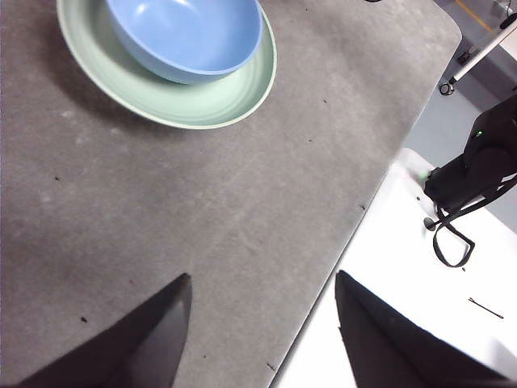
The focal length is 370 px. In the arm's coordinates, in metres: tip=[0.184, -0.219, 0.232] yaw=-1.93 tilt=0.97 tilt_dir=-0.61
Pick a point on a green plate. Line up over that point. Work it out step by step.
Green plate: at (203, 100)
Where the gripper would land: (173, 367)
Error right in the picture: about -0.006 m, ignoring height (the point only appears right of the landing spot because of the viewpoint)
Error up in the picture: about 0.271 m
Picture right, in the arm's axes = (cos(yaw), sin(yaw)) = (cos(-1.93), sin(-1.93)) = (-0.352, -0.936)
Picture up, in the arm's axes = (-sin(yaw), cos(yaw)) = (0.936, -0.352)
Move = error right * picture right + error up * picture up = -0.006 * (-0.352, -0.936) + 0.271 * (0.936, -0.352) = (0.256, -0.090) m
New position = tip + move = (0.184, -0.219) + (0.256, -0.090) = (0.440, -0.309) m
Length of the move = sqrt(0.256^2 + (-0.090)^2) = 0.271 m
Lined up before moving (within 0.02 m)? 0.271 >= 0.02, so no
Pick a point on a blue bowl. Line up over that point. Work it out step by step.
Blue bowl: at (187, 36)
Where the gripper would land: (173, 367)
Error right in the picture: about -0.036 m, ignoring height (the point only appears right of the landing spot because of the viewpoint)
Error up in the picture: about 0.340 m
Picture right, in the arm's axes = (cos(yaw), sin(yaw)) = (cos(-1.93), sin(-1.93)) = (-0.352, -0.936)
Picture up, in the arm's axes = (-sin(yaw), cos(yaw)) = (0.936, -0.352)
Move = error right * picture right + error up * picture up = -0.036 * (-0.352, -0.936) + 0.340 * (0.936, -0.352) = (0.331, -0.086) m
New position = tip + move = (0.184, -0.219) + (0.331, -0.086) = (0.515, -0.305) m
Length of the move = sqrt(0.331^2 + (-0.086)^2) = 0.342 m
Lined up before moving (within 0.02 m)? 0.342 >= 0.02, so no
